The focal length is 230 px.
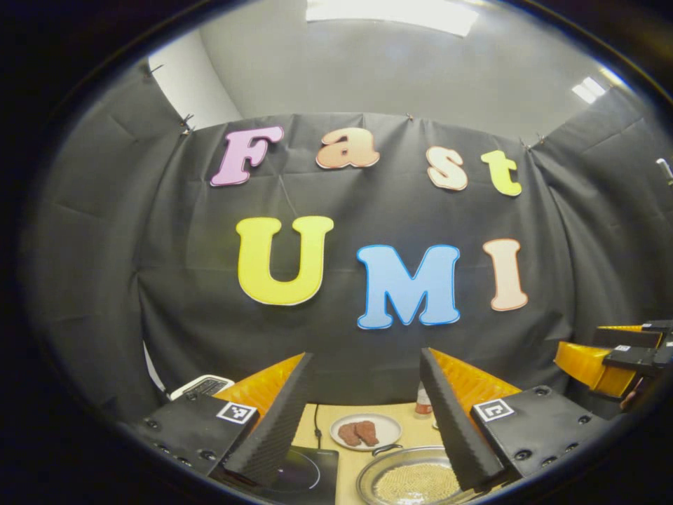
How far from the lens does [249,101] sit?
7.362 feet

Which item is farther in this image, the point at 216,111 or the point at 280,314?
the point at 216,111

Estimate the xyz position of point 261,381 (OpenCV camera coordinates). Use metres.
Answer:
(-0.045, 0.080, 0.101)

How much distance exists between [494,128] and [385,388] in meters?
3.257

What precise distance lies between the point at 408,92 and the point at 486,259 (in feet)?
8.012

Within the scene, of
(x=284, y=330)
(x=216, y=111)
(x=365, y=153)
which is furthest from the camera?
(x=216, y=111)

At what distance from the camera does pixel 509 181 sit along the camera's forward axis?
78.5 centimetres

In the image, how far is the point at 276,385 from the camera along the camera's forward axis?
0.099 metres

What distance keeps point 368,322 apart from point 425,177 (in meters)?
0.670

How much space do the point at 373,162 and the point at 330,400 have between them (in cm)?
107.4

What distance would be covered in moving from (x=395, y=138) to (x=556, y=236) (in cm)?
92.9

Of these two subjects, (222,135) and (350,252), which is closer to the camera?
(350,252)

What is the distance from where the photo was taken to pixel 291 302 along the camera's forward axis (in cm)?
72.1

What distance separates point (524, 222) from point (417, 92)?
7.371 feet

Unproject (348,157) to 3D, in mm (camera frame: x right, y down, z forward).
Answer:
(41, -445, 849)

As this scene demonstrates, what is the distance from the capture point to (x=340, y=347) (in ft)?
2.288

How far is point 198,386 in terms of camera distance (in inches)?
18.00

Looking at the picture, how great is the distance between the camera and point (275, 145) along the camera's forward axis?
2.845ft

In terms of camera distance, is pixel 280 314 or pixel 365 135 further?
pixel 365 135

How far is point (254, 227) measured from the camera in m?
0.766

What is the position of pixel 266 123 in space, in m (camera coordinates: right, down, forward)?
(-0.371, -0.716, 0.903)

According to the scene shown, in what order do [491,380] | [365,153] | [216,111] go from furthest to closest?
[216,111], [365,153], [491,380]

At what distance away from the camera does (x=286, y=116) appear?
0.914 meters
